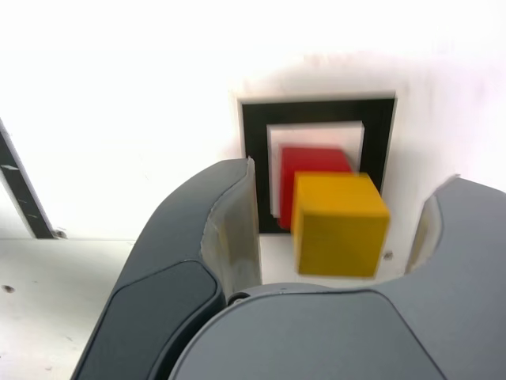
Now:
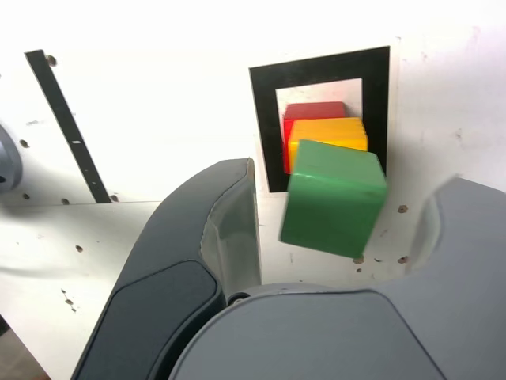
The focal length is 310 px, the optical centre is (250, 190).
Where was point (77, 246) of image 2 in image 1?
[5, 286]
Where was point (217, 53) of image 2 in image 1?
[202, 80]
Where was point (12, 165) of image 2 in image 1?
out of view
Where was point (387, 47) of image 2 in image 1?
[393, 93]
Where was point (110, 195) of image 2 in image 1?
[55, 230]
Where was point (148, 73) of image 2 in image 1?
[113, 94]
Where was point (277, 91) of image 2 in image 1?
[269, 127]
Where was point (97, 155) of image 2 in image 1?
[39, 185]
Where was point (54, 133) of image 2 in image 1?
out of view
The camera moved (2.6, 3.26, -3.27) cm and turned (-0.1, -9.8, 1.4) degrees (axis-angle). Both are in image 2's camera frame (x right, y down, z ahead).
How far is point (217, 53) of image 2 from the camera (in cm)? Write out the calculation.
Match in image 1: (202, 80)
Lens distortion: small
Without the rotation = (202, 80) rotated by (0.1, 9.8, -1.4) degrees = (253, 81)
Shift in x = 253 - 217 = 36 px
Pixels from centre = 253 - 250 = 3 px
Depth = (focal length * move right - pixels from centre * move ahead) / shift = (310 * 2.6 - 3 * (-3.27)) / 36 = (806 - (-9.81)) / 36 = 815.81 / 36 = 22.7 cm
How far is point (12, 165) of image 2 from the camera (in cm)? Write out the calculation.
Match in image 1: out of view, so can't triangulate
Depth ~ 31.4 cm
